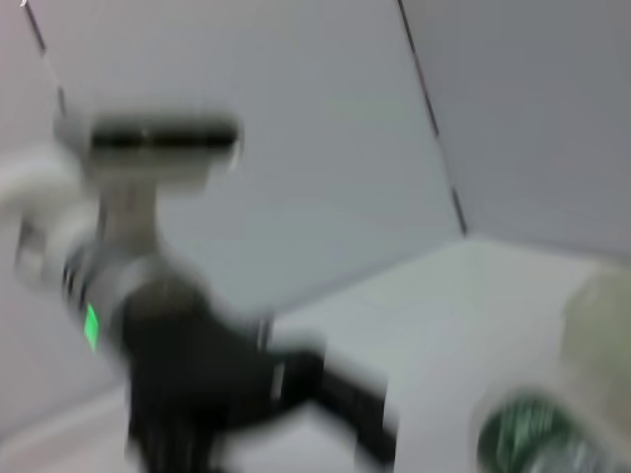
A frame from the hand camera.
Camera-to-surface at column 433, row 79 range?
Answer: 36.1 in
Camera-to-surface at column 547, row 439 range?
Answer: 14.8 in
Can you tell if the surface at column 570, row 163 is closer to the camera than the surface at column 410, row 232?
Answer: yes
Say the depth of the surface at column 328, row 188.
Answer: 36.1 in
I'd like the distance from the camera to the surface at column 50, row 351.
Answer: 33.3 in
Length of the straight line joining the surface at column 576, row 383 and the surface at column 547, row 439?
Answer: 6.0 in
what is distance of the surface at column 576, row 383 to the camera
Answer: 20.3 in
